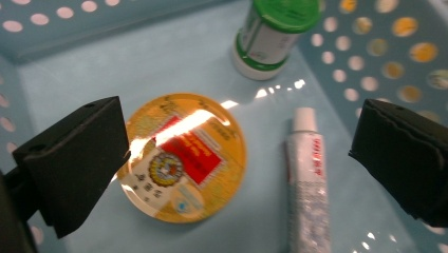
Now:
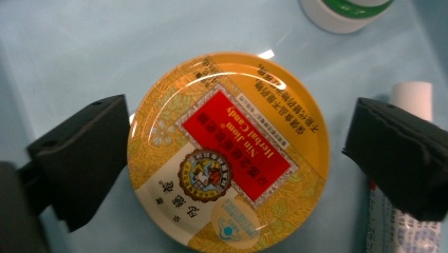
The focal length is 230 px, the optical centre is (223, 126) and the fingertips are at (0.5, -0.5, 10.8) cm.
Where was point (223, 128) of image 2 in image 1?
[177, 138]
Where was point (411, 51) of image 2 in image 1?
[308, 90]
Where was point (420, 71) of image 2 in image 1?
[314, 102]
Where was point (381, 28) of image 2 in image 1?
[288, 76]
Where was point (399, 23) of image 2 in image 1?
[299, 72]
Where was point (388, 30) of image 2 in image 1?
[292, 76]
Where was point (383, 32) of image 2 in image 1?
[289, 78]
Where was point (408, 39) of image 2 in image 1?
[305, 82]
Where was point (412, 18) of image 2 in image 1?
[306, 68]
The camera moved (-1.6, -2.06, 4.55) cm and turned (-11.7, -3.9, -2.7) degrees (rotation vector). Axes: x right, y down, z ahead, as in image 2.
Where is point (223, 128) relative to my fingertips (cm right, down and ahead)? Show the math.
Match in image 1: (177, 138)
Lens distortion: small
With the camera's turn undone = (177, 138) rotated by (11.7, 3.9, 2.7) degrees = (193, 89)
Parallax in y = 89 - 128 = -39 px
Pixels from centre = 89 - 126 = -37 px
Depth = (focal length × move down - pixels from centre × move ahead) / parallax = (230 × (-2.06) - (-37) × 4.55) / (-39) = (-473.8 - (-168.35)) / (-39) = -305.45 / (-39) = 7.8 cm
Right of the camera = (x - centre x) × depth / focal length = (223 - 223) × 7.8 / 230 = 0.0 cm
Down from the camera = (y - centre y) × depth / focal length = (128 - 126) × 7.8 / 230 = 0.1 cm
From the fingertips = (right, down, depth) - fingertips = (0.0, 0.1, 7.8) - (0.5, -0.5, 10.8) = (-0.5, 0.6, -3.0) cm
Between the fingers? maybe
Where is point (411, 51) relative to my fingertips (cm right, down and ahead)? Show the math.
Match in image 1: (308, 90)
Lens distortion: small
With the camera's turn undone = (308, 90) rotated by (11.7, 3.9, 2.7) degrees = (334, 43)
Parallax in x = 334 - 411 = -77 px
Pixels from centre = 334 - 223 = 111 px
Depth = (focal length × move right - pixels from centre × move ahead) / parallax = (230 × (-1.6) - 111 × 4.55) / (-77) = (-368 - 505.05) / (-77) = -873.05 / (-77) = 11.3 cm
Right of the camera = (x - centre x) × depth / focal length = (411 - 223) × 11.3 / 230 = 9.2 cm
Down from the camera = (y - centre y) × depth / focal length = (51 - 126) × 11.3 / 230 = -3.7 cm
From the fingertips = (right, down, depth) - fingertips = (9.2, -3.7, 11.3) - (0.5, -0.5, 10.8) = (8.7, -3.2, 0.5) cm
Between the fingers? no
